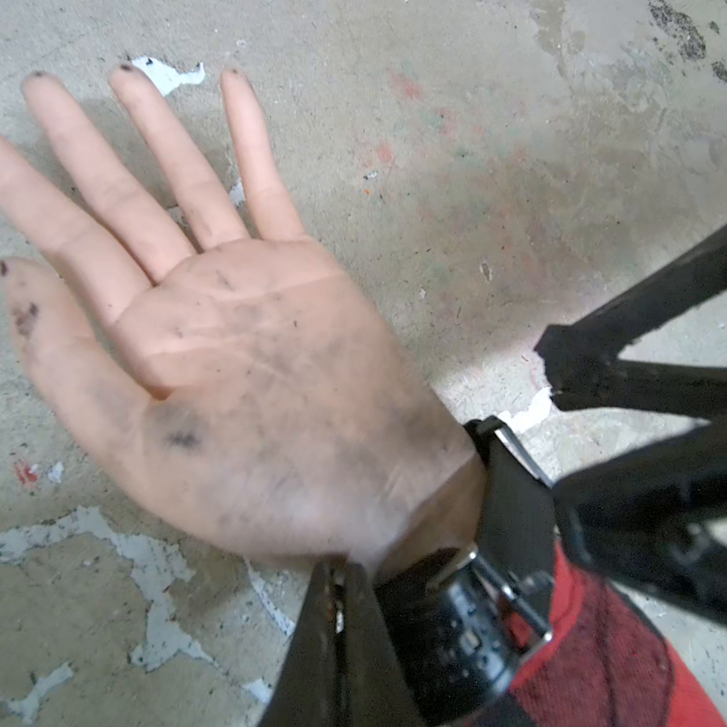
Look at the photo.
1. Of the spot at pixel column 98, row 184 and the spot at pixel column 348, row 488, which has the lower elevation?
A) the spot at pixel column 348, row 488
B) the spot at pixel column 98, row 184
B)
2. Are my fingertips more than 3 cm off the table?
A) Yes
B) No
A)
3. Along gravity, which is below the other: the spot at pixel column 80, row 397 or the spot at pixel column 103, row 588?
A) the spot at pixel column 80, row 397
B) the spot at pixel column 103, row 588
B)
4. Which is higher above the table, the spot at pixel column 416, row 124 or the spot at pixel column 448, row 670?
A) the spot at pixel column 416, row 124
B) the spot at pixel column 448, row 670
B)
